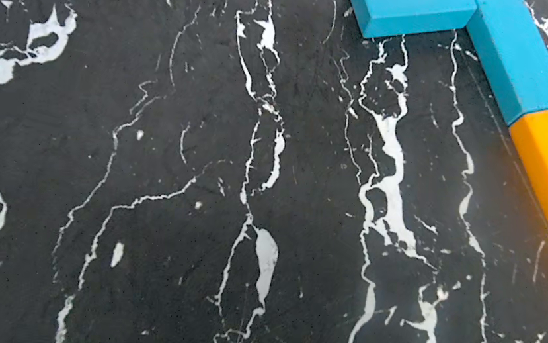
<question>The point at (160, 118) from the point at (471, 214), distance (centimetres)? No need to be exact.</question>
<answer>14 centimetres</answer>
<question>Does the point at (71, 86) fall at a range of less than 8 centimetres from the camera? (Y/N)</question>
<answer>N</answer>
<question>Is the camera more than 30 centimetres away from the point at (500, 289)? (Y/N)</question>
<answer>N</answer>
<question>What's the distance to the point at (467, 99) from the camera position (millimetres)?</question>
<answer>213 millimetres</answer>
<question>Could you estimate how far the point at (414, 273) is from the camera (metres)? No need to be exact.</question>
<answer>0.18 metres</answer>
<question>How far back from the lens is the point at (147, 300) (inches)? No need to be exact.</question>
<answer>6 inches</answer>
